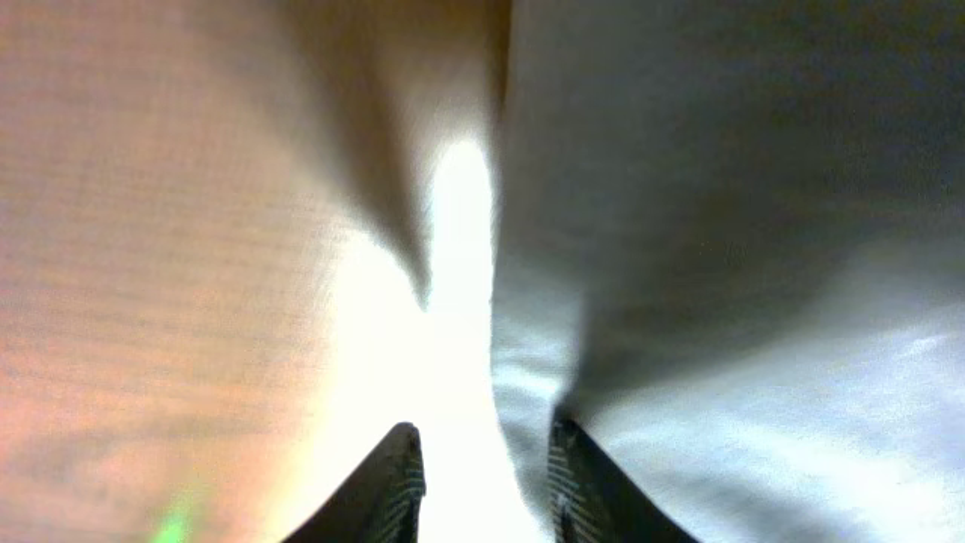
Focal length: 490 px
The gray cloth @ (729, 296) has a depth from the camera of 10 centimeters.
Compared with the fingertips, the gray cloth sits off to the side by 5 centimeters right.
